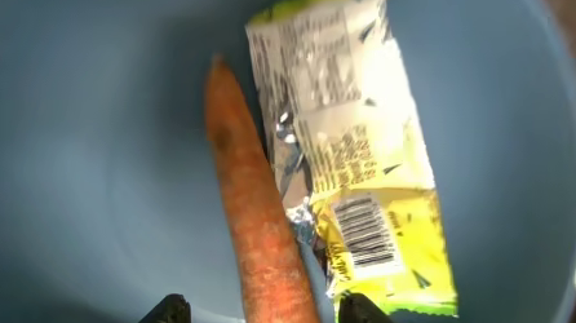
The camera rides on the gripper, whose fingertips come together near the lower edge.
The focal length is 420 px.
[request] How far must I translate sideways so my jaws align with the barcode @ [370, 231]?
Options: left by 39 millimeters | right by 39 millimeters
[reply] right by 39 millimeters
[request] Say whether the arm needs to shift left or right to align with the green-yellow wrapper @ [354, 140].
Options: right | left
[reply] right
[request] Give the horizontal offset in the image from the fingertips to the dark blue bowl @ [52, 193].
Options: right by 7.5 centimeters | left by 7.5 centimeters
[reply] left by 7.5 centimeters
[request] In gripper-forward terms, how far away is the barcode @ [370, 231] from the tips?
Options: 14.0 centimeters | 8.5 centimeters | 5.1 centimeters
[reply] 5.1 centimeters
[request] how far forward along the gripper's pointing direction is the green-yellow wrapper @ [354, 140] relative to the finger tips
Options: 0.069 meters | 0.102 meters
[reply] 0.069 meters
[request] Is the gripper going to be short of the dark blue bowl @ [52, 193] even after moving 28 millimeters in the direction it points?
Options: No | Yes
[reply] Yes
